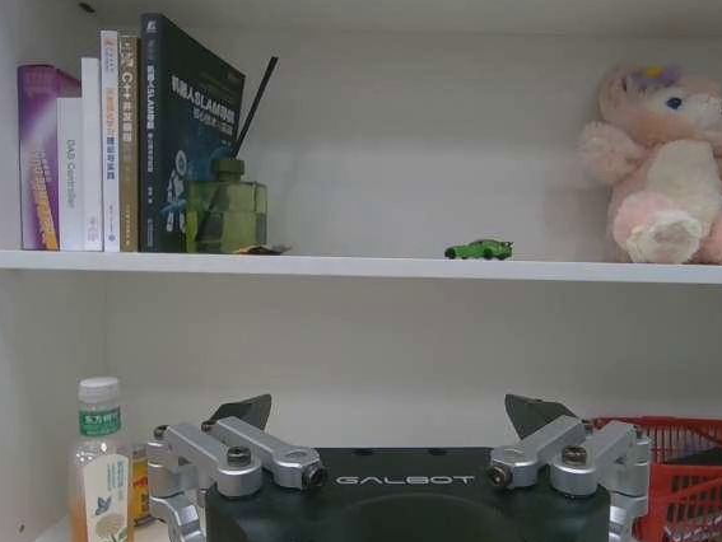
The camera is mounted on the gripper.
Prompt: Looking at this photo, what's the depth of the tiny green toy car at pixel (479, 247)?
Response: Depth: 59.5 cm.

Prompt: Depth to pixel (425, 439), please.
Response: 74.8 cm from the camera.

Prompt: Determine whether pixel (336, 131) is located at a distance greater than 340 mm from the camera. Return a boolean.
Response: True

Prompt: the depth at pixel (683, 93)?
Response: Looks like 63.2 cm.

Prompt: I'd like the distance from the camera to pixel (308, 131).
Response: Its depth is about 73.9 cm.

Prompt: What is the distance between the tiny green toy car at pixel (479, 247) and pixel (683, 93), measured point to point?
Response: Close to 33.2 cm.

